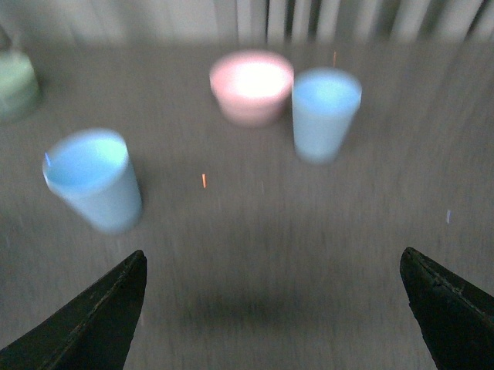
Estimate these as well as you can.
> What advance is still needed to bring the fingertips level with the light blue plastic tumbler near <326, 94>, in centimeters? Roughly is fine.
approx. 31cm
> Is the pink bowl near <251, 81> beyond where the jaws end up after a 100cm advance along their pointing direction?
no
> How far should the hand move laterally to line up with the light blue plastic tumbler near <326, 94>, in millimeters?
right 89mm
